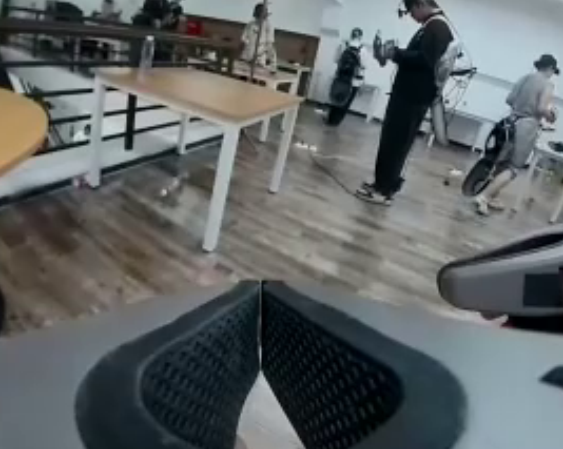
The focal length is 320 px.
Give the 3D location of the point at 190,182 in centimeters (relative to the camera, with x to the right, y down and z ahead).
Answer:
(-64.5, -28.3, 221.6)

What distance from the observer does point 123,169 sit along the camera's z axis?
2.094 meters

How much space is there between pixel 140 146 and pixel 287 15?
441.5cm

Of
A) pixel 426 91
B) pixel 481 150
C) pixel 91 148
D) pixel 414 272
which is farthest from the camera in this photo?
pixel 481 150

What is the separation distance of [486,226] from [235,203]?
227.6 cm

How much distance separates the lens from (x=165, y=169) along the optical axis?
2.262 meters

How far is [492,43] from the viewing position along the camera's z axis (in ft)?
14.210

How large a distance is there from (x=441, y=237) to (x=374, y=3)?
4.545m

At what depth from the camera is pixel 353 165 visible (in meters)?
3.346

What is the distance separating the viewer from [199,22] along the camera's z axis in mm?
5294

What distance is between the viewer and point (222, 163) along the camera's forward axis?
1410 mm

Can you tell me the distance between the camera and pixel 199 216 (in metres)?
1.910

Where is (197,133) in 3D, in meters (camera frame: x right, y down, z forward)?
(-0.795, -0.829, 2.841)

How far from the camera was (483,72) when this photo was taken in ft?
15.102

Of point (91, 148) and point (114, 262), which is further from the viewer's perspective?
point (91, 148)

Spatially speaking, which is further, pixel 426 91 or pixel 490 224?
pixel 490 224

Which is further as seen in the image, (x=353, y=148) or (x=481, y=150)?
(x=481, y=150)

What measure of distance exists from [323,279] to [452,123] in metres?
5.010

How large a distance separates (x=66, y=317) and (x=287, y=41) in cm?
568.1

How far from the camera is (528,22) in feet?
12.992

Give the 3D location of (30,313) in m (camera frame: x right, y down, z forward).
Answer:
(-0.918, 0.393, 1.043)

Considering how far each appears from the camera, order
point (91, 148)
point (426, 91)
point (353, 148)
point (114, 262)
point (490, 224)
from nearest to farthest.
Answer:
point (114, 262) → point (91, 148) → point (426, 91) → point (490, 224) → point (353, 148)

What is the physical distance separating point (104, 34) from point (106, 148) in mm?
829
